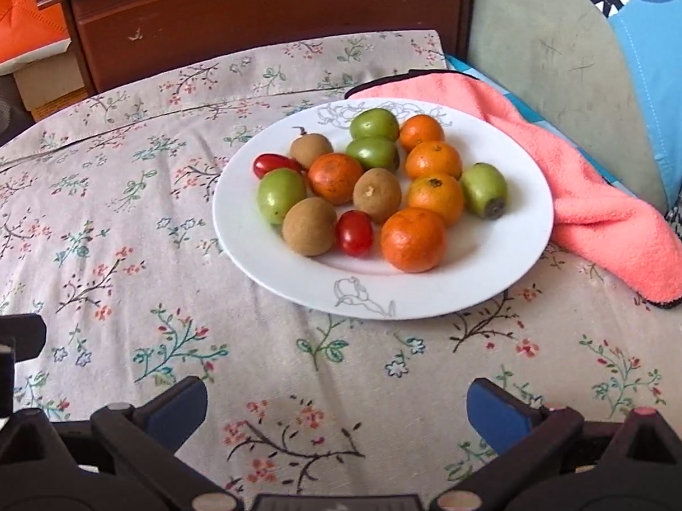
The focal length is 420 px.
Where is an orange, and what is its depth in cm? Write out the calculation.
Position in the image: (412, 239)
Opposite edges: (380, 240), (446, 240)
Size in pixels = 446 - 380 = 66 px
Real size ≈ 3.1 cm
Depth = focal length · real size / size in pixels = 420 · 3.1 / 66 = 19.7 cm
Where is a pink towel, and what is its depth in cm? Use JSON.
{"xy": [601, 224], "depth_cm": 20.9}
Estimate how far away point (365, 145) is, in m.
0.240
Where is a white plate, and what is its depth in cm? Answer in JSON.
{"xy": [489, 254], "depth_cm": 20.2}
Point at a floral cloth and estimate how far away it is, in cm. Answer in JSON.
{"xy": [91, 232], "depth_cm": 24.9}
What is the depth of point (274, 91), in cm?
37.4
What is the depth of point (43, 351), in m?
0.188
